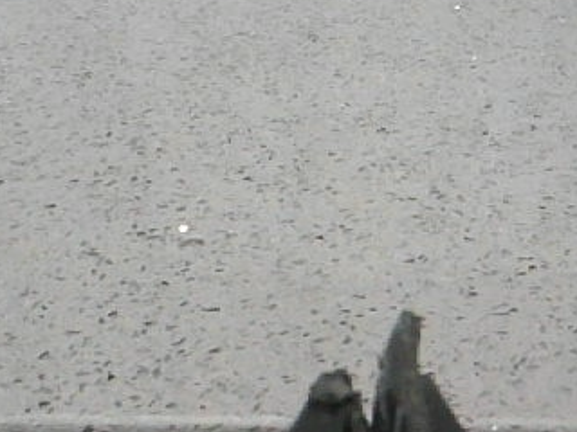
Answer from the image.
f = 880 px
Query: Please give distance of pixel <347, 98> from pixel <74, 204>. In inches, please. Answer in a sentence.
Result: The 3D distance between pixel <347, 98> and pixel <74, 204> comes to 4.0 in.
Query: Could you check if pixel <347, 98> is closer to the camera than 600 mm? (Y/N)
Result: Y.
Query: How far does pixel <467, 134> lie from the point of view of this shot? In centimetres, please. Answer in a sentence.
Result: The estimated depth of pixel <467, 134> from the camera is 28.2 cm.
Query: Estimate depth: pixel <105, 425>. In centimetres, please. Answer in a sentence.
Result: Pixel <105, 425> is at a depth of 18.3 cm.
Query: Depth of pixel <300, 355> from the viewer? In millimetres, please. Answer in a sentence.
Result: The z-distance from the camera to pixel <300, 355> is 197 mm.
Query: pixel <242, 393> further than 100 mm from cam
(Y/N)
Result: Y.
